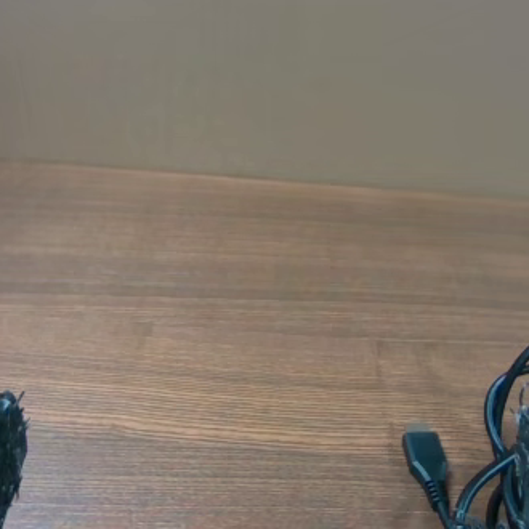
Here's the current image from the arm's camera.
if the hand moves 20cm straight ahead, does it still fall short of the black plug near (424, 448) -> no
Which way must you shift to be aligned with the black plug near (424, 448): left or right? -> right
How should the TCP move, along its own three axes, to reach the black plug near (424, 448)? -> right 8.0cm / down 15.7cm / forward 13.7cm
